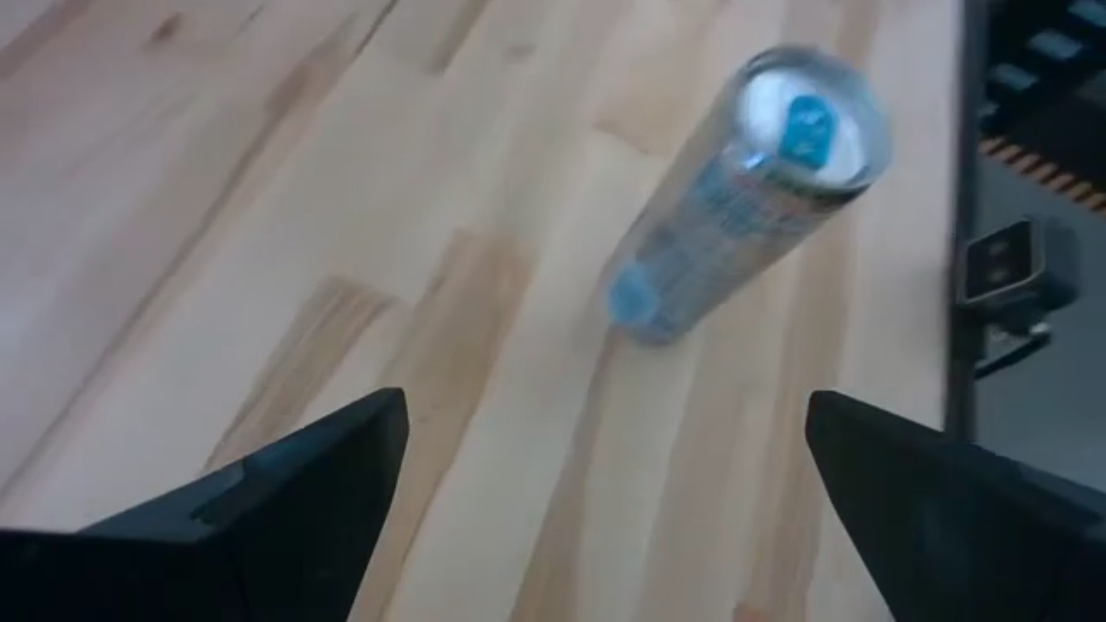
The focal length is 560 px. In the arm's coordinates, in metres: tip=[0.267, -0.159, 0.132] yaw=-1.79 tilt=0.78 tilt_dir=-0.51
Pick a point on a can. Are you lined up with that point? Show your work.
Can: at (743, 192)
Where the gripper would land if it went straight down: (490, 485)
Gap right in the picture ≈ 0.051 m
Gap up in the picture ≈ 0.074 m
Picture right, in the arm's axes = (cos(yaw), sin(yaw)) = (cos(-1.79), sin(-1.79)) = (-0.217, -0.976)
Picture up, in the arm's axes = (-sin(yaw), cos(yaw)) = (0.976, -0.217)
Move = gap right × picture right + gap up × picture up = 0.051 × (-0.217, -0.976) + 0.074 × (0.976, -0.217) = (0.061, -0.066) m
Goal = tip + move = (0.267, -0.159) + (0.061, -0.066) = (0.328, -0.225) m
Length of the move = √(0.061² + (-0.066)²) = 0.090 m
Lined up (within 0.02 m)? 0.090 ≥ 0.02, so no
